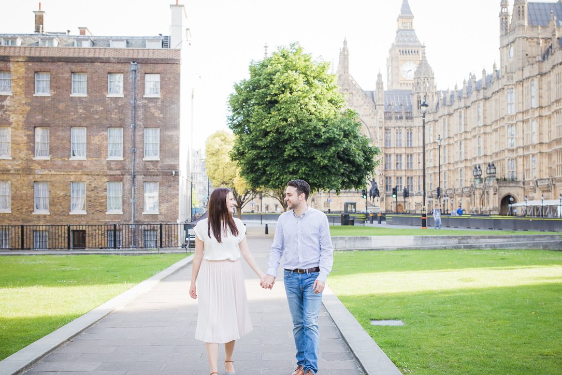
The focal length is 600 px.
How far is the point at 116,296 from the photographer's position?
12.0 m

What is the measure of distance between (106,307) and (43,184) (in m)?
23.3

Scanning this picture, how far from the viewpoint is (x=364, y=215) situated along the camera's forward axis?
64.9 m

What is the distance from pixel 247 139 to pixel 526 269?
77.1 feet

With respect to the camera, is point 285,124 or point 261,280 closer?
point 261,280

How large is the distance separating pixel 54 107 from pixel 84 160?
3.19m

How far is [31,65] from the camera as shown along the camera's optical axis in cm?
3193

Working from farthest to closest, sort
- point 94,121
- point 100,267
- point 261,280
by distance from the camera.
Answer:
point 94,121
point 100,267
point 261,280

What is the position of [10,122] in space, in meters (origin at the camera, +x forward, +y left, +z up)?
(31.84, 14.01, 3.36)

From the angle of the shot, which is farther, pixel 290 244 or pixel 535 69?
pixel 535 69

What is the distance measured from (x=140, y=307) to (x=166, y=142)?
2156 cm

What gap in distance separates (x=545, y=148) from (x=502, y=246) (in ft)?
149

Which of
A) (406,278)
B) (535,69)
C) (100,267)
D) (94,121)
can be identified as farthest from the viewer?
(535,69)

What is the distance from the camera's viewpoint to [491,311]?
31.3 feet

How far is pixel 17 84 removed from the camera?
105ft

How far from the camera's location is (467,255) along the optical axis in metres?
22.4

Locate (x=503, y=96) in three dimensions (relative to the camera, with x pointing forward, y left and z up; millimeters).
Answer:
(76002, -28476, 11647)

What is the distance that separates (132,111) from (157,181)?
3809 millimetres

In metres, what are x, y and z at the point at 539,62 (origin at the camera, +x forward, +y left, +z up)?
(67.95, -29.70, 14.29)

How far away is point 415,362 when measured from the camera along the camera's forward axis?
21.3ft

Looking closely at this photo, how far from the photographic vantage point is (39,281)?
14.5m

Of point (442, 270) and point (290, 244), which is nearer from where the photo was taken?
point (290, 244)

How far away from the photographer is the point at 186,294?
12.7 metres
